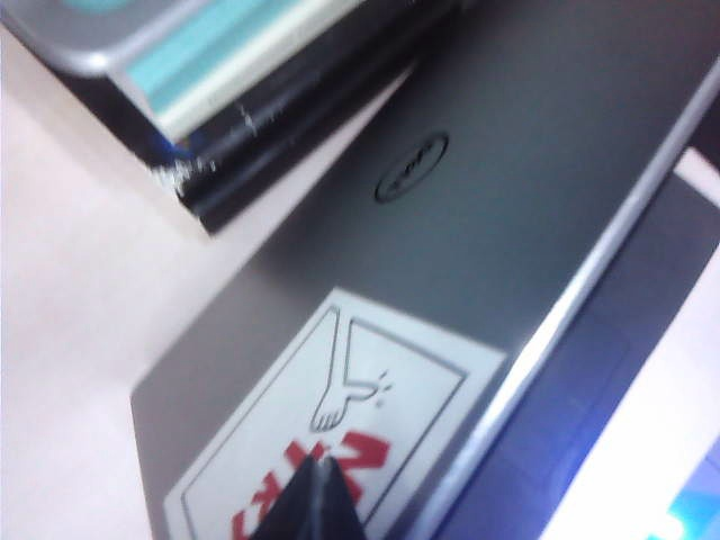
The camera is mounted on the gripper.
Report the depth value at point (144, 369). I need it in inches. About 11 in.
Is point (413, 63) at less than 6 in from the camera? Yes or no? No
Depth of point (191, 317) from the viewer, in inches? It's 12 in away.
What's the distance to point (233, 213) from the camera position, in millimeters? I'd say 306 mm.
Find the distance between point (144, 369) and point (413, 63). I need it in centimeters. Best guess: 25 cm.
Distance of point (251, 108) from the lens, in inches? It's 11 in away.
